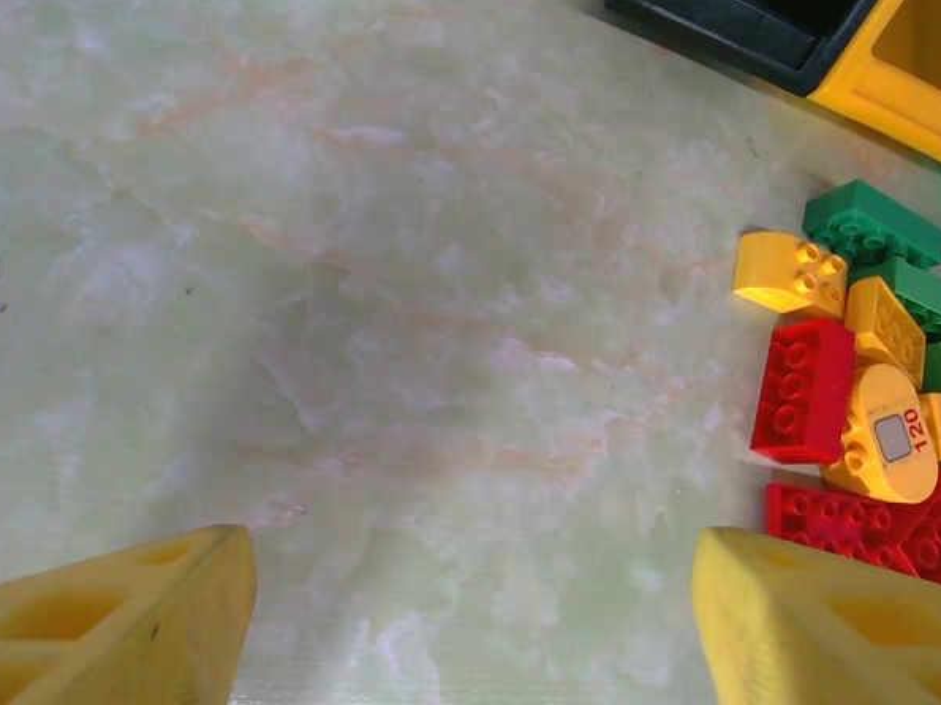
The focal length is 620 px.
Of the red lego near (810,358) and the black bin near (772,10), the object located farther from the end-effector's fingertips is the black bin.
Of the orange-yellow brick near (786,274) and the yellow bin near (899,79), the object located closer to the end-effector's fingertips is the orange-yellow brick.
